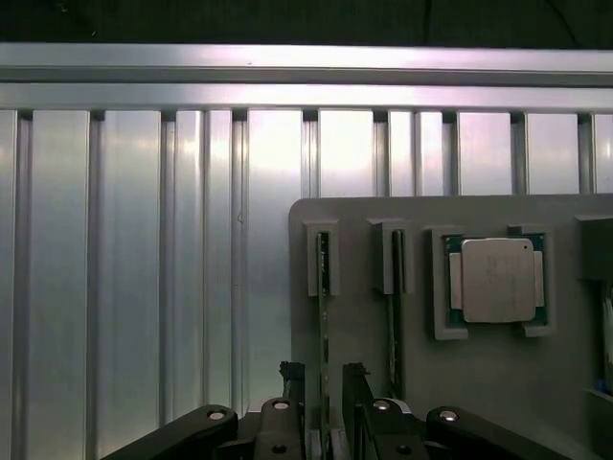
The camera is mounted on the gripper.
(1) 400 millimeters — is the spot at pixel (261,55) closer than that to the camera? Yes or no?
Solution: Yes.
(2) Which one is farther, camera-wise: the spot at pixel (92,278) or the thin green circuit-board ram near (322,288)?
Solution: The spot at pixel (92,278).
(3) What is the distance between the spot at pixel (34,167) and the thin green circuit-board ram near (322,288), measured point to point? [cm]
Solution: Roughly 17.3 centimeters.
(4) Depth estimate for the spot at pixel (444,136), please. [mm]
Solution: Roughly 219 millimeters.
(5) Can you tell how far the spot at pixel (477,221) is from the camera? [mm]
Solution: Roughly 206 millimeters.
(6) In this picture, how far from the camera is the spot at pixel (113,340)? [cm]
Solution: Roughly 20.6 centimeters.
